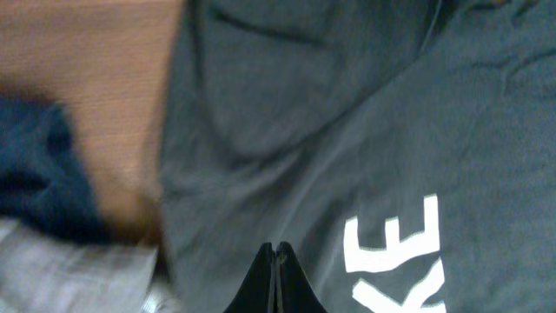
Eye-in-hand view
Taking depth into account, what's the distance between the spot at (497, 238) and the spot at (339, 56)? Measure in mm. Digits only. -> 215
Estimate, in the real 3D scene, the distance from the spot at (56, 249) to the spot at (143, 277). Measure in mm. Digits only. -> 52
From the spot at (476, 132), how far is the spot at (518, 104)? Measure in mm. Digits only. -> 39
